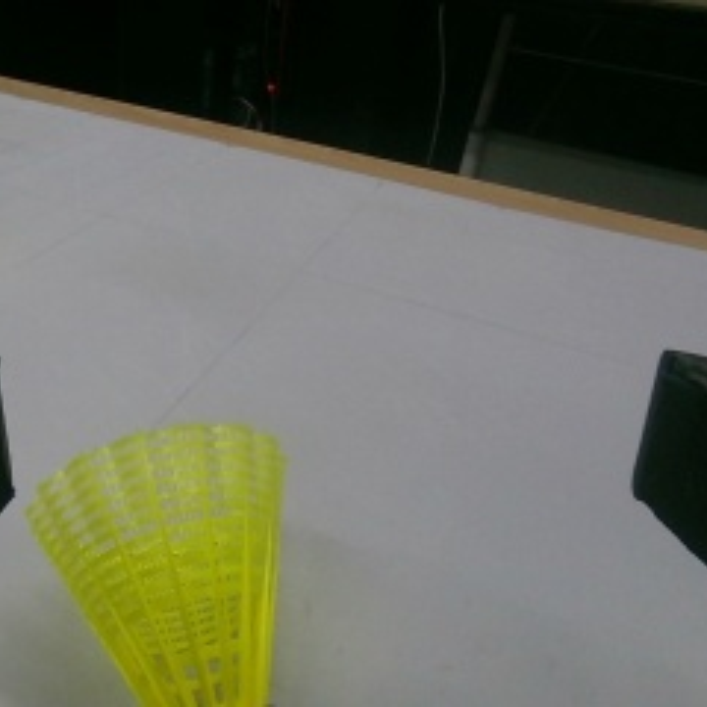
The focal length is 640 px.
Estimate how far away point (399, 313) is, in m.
0.297
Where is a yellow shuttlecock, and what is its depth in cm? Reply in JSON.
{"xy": [151, 516], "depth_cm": 13.3}
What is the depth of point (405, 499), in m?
0.206
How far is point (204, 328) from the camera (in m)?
0.275
